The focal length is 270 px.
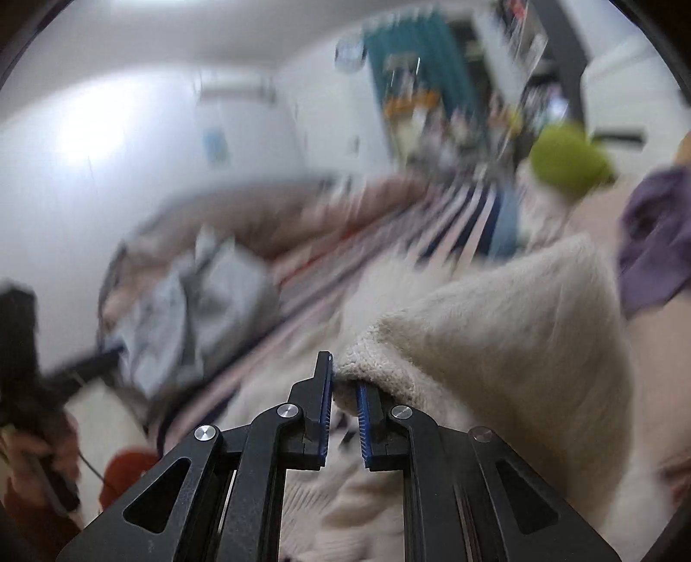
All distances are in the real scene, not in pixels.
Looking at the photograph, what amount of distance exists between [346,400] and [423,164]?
302.3 centimetres

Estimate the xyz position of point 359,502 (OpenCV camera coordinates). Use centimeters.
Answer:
(1.3, 14.8, 14.4)

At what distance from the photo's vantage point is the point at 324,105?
9.449ft

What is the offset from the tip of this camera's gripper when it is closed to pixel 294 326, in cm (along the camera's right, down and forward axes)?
(-7.7, 2.0, 30.7)

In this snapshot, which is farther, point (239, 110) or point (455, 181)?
point (239, 110)

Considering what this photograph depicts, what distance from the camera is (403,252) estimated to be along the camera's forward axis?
602mm

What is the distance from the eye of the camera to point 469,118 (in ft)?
6.733

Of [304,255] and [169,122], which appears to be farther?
[169,122]

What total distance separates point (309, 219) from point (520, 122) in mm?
1478

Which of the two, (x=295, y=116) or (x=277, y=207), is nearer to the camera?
(x=277, y=207)

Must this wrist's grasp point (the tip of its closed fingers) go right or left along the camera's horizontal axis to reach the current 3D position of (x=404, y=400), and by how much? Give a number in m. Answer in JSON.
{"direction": "right", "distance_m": 0.022}

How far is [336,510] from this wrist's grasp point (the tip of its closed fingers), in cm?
11.9

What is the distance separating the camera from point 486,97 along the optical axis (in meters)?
1.930

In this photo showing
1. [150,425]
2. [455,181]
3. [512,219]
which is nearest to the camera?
[150,425]

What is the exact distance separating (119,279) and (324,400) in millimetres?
661

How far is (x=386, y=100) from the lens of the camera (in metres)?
2.356

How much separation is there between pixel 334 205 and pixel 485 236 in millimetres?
504

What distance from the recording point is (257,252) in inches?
31.43

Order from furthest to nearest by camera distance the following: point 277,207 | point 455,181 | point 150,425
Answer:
point 455,181 → point 277,207 → point 150,425

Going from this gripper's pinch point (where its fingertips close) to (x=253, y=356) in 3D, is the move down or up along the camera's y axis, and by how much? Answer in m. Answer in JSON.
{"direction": "down", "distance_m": 0.062}

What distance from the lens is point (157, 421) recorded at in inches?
11.34

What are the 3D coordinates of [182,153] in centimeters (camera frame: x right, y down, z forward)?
(-155.9, -137.3, 201.8)

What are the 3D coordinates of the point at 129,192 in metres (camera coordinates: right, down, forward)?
(-1.825, -0.865, 1.631)

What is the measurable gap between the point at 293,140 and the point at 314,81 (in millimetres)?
931

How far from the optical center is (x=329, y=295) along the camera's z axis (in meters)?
0.505

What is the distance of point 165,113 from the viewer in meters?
1.747

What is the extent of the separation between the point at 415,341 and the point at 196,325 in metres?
0.382
